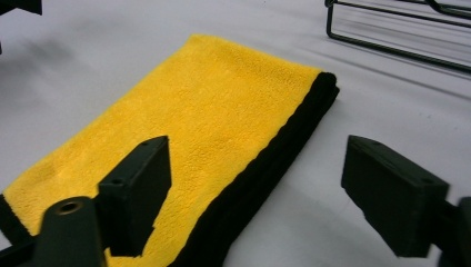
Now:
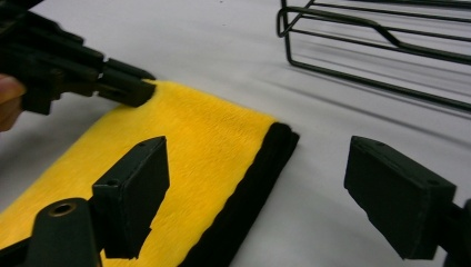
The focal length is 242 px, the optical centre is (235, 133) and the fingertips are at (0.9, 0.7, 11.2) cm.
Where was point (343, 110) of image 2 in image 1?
[378, 75]
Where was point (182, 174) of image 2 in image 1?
[236, 111]
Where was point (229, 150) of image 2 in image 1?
[278, 95]
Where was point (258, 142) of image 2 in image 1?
[306, 87]
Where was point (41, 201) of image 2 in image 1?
[106, 130]
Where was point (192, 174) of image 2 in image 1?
[246, 111]
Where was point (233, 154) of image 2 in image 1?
[283, 98]
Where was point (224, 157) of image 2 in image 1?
[274, 100]
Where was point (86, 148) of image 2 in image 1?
[143, 91]
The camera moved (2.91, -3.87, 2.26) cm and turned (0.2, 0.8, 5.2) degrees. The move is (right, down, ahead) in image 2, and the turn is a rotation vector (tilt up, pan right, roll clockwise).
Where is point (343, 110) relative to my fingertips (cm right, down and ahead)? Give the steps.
Match in image 1: (378, 75)
Lens distortion: small
With the camera's turn undone = (378, 75) rotated by (-0.2, -0.8, -5.2) degrees = (368, 64)
Shift in y = 64 - 110 = -46 px
Pixels from centre = 64 - 133 = -69 px
Depth = (focal length × move down - pixels from centre × move ahead) / shift = (242 × (-3.87) - (-69) × 2.26) / (-46) = (-936.54 - (-155.94)) / (-46) = -780.6 / (-46) = 17.0 cm
Right of the camera = (x - centre x) × depth / focal length = (343 - 235) × 17.0 / 242 = 7.6 cm
Down from the camera = (y - centre y) × depth / focal length = (110 - 133) × 17.0 / 242 = -1.6 cm
From the fingertips = (right, down, depth) - fingertips = (7.6, -1.6, 17.0) - (0.9, 0.7, 11.2) = (6.7, -2.3, 5.8) cm
Would the fingertips close on that exact spot? no
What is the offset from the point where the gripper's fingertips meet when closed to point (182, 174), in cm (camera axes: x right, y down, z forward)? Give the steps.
Match in image 1: (236, 111)
Lens distortion: small
With the camera's turn undone = (236, 111) rotated by (-0.2, -0.8, -5.2) degrees = (231, 112)
Shift in y = 112 - 174 = -62 px
Pixels from centre = 112 - 133 = -21 px
Depth = (focal length × move down - pixels from centre × move ahead) / shift = (242 × (-3.87) - (-21) × 2.26) / (-62) = (-936.54 - (-47.46)) / (-62) = -889.08 / (-62) = 14.3 cm
Right of the camera = (x - centre x) × depth / focal length = (182 - 235) × 14.3 / 242 = -3.1 cm
Down from the camera = (y - centre y) × depth / focal length = (174 - 133) × 14.3 / 242 = 2.4 cm
From the fingertips = (right, down, depth) - fingertips = (-3.1, 2.4, 14.3) - (0.9, 0.7, 11.2) = (-4.0, 1.7, 3.1) cm
Would the fingertips close on that exact spot? no
